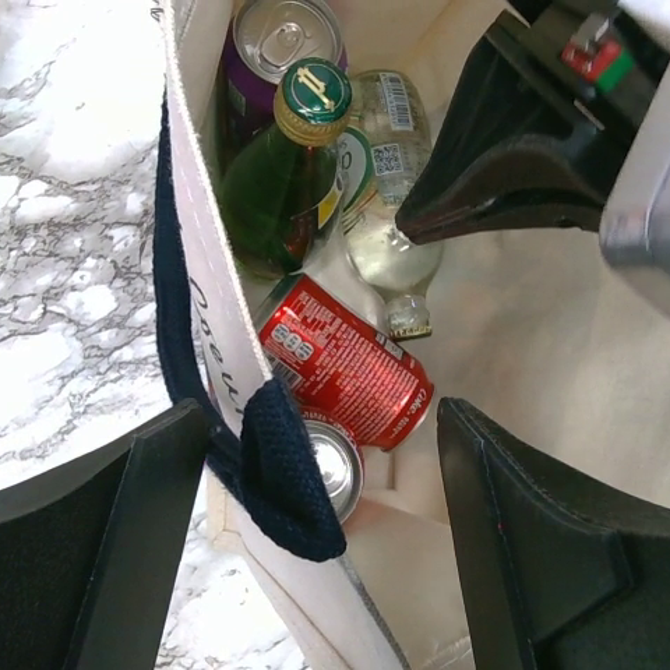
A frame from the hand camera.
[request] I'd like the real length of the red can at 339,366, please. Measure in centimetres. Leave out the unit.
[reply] 11.3
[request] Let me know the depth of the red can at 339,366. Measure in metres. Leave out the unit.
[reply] 0.314
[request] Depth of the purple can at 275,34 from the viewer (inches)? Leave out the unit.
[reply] 10.4
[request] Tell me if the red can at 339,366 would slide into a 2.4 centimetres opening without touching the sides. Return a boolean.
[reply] false
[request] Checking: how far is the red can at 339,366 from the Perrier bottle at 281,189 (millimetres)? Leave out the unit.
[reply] 112
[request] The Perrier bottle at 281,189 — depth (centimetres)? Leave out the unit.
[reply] 24.0
